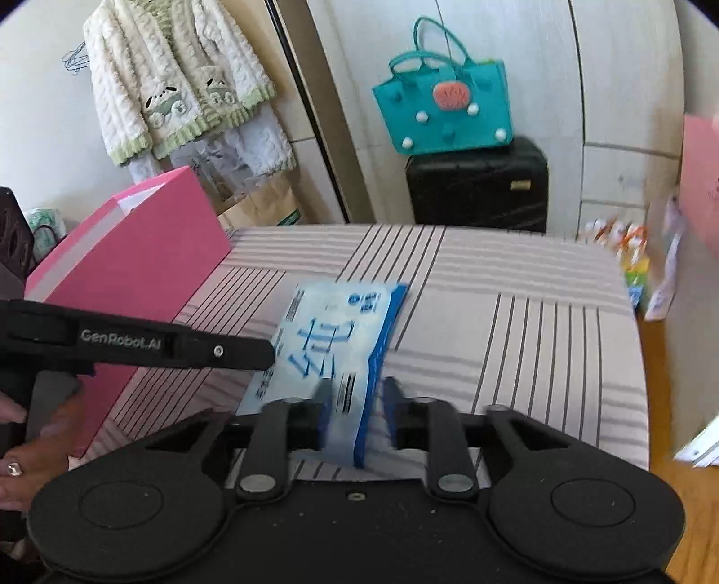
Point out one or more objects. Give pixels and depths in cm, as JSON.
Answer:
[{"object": "black suitcase", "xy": [477, 184], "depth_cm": 69.8}, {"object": "fluffy jacket", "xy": [180, 86], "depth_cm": 70.3}, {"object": "teal bag", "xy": [445, 112], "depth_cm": 64.1}]

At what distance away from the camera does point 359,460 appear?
15.6 centimetres

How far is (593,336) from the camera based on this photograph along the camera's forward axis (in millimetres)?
167

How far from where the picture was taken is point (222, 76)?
2.662ft

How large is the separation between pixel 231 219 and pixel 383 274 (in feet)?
3.058

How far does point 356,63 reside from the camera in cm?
75.5

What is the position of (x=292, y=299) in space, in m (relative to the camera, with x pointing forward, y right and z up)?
(0.265, -0.050, 0.011)

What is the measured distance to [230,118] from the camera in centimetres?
88.1

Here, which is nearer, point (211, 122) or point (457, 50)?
point (457, 50)

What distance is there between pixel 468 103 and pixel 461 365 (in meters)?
0.668

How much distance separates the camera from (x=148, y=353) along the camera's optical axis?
0.352 ft

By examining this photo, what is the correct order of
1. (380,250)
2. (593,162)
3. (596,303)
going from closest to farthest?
(596,303)
(380,250)
(593,162)

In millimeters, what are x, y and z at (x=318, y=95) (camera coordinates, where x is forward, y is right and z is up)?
(1015, -133, 781)

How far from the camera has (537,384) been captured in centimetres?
15.9

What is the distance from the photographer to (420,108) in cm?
65.0

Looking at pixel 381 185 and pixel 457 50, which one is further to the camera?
pixel 381 185

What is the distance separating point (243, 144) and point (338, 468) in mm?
1223

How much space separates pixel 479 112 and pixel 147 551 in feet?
2.676
